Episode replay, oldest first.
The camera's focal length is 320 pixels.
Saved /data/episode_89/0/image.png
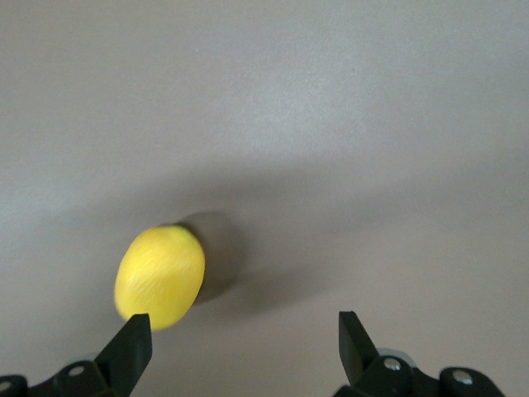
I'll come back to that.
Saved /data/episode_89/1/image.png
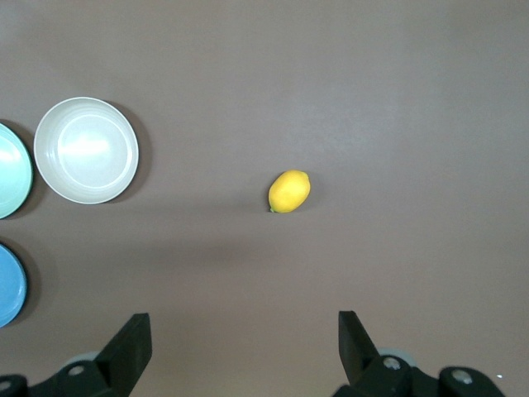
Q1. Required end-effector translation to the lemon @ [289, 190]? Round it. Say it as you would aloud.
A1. Right by six centimetres, up by three centimetres, forward by forty centimetres

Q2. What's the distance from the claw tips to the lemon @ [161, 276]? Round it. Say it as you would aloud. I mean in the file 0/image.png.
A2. Nine centimetres

